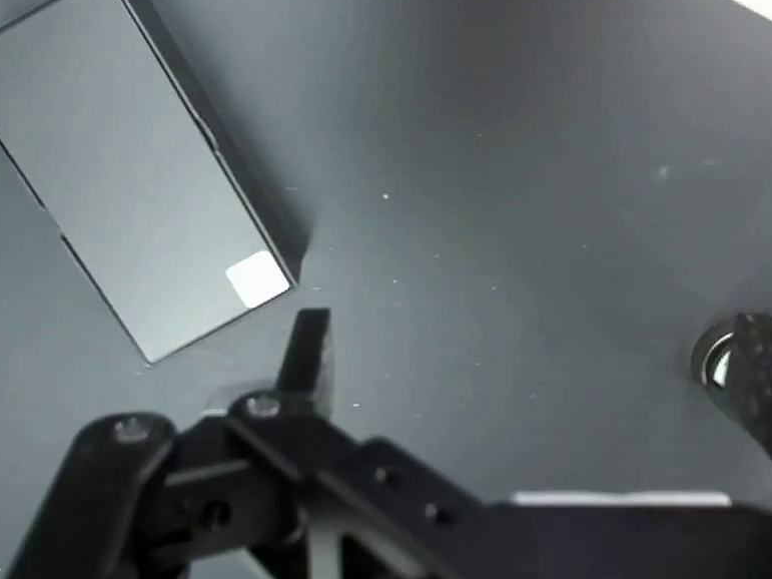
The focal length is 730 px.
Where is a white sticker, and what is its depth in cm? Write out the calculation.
Location: (257, 279)
Endpoints: (235, 292), (278, 267)
Size in the image = sqrt((278 - 235)^2 + (292 - 267)^2) = 50 px
Real size: about 2.9 cm
Distance = focal length * real size / size in the image = 730 * 2.9 / 50 = 42.3 cm
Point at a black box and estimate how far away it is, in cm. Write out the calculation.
Location: (106, 137)
Endpoints: (34, 9), (214, 328)
Size in the image = sqrt((214 - 34)^2 + (328 - 9)^2) = 366 px
Real size: about 19.6 cm
Distance = focal length * real size / size in the image = 730 * 19.6 / 366 = 39.1 cm
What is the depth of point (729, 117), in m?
0.510
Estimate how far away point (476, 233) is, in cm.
51.2
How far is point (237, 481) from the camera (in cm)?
11.2
